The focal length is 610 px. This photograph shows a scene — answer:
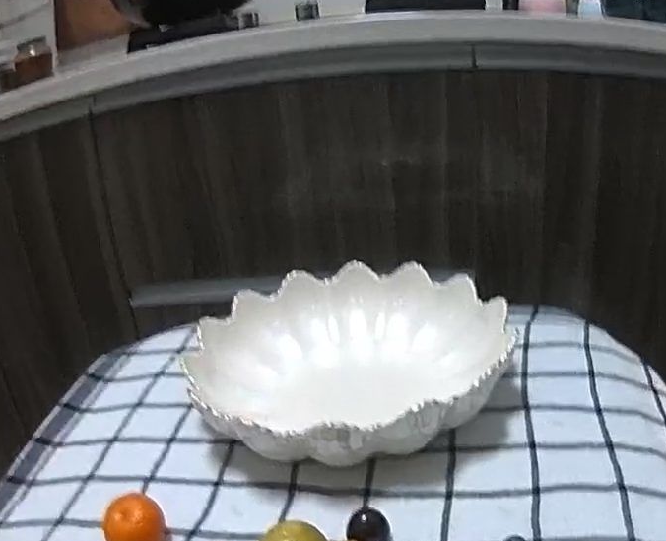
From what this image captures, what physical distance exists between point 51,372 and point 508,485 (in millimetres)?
999

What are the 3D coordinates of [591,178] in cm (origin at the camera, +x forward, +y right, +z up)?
(80.8, 35.9, 14.4)

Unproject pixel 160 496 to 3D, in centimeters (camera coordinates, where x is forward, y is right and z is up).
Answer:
(43.1, -13.8, -16.4)

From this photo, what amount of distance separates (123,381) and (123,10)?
0.812m

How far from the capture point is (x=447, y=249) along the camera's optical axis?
892 mm

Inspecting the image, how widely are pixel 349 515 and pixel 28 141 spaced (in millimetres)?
869

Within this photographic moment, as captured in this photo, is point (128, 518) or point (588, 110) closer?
point (128, 518)

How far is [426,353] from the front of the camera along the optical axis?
56.5 centimetres

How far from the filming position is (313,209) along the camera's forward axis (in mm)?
906

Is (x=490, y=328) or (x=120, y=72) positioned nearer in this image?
(x=490, y=328)

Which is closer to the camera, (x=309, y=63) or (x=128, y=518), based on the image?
(x=128, y=518)

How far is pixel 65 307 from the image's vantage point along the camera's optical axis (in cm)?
105.0

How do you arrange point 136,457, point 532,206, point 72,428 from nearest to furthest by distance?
1. point 136,457
2. point 72,428
3. point 532,206

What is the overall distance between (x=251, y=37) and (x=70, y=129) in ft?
1.120

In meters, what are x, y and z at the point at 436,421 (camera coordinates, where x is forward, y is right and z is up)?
(0.399, 0.070, -0.102)

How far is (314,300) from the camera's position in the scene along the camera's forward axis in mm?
624

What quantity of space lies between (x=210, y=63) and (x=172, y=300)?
0.394 metres

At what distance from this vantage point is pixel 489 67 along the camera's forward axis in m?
0.783

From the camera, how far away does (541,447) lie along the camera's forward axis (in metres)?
0.424

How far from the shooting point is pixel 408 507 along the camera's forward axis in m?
0.387

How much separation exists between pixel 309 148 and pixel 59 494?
1.920 ft

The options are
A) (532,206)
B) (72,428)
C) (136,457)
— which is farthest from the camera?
(532,206)

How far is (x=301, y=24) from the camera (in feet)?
2.612
